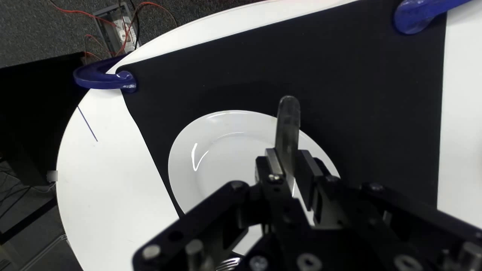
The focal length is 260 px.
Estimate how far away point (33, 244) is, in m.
2.474
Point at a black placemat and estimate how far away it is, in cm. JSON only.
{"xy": [332, 57], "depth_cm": 25.6}
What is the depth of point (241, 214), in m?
0.115
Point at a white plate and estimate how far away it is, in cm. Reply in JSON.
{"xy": [220, 143], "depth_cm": 34.1}
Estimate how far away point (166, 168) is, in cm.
41.2
